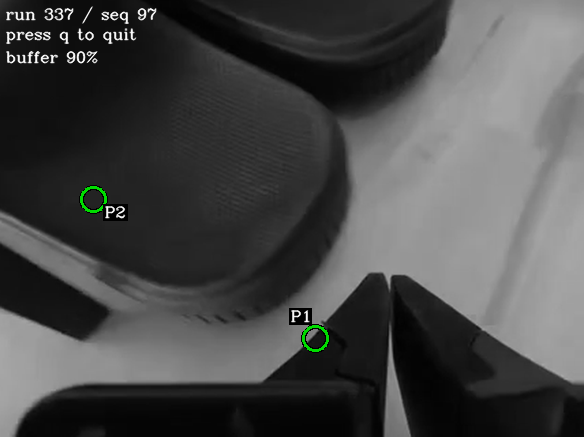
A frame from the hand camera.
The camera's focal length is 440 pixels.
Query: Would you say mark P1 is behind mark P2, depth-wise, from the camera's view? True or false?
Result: False.
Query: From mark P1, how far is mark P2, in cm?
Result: 7.1 centimeters.
